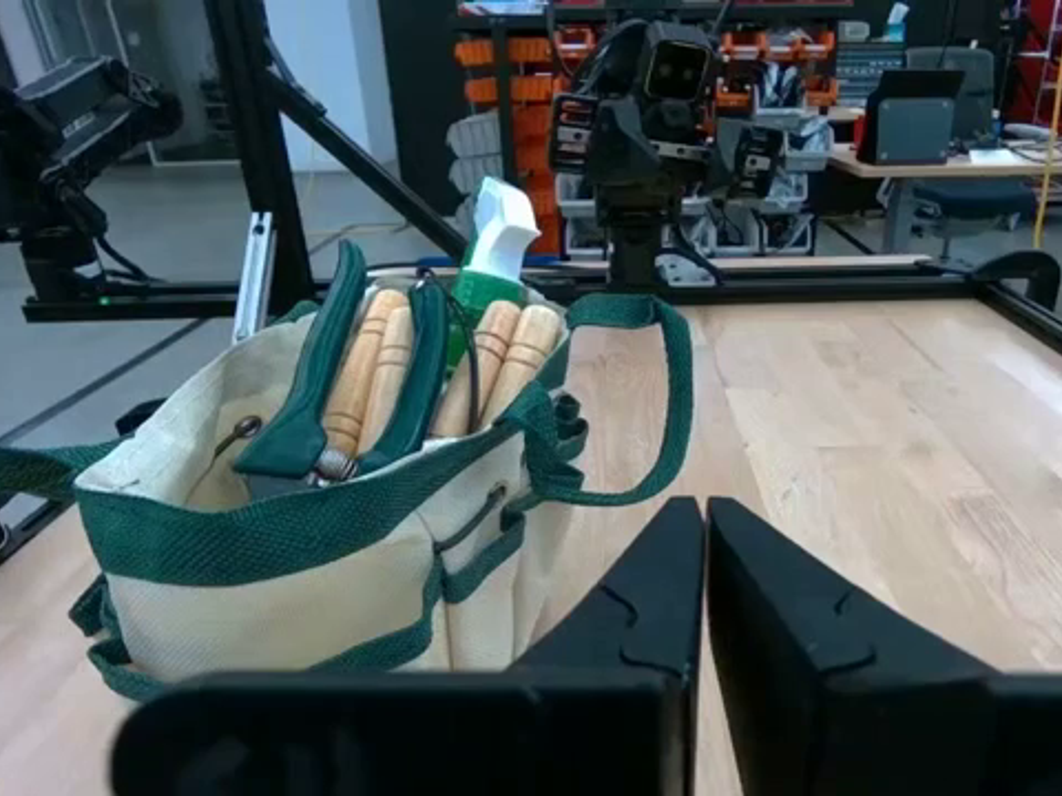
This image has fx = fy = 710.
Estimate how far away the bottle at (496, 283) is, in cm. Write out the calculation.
Physical size ≈ 3.1 cm
Edges: (459, 274), (524, 291)
Apparent size = √((524 − 459)² + (291 − 274)²) = 67 px
Depth = focal length × physical size / apparent size = 710 × 3.1 / 67 = 32.9 cm
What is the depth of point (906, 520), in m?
0.402
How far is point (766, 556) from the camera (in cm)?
8.1
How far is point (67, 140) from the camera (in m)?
0.725
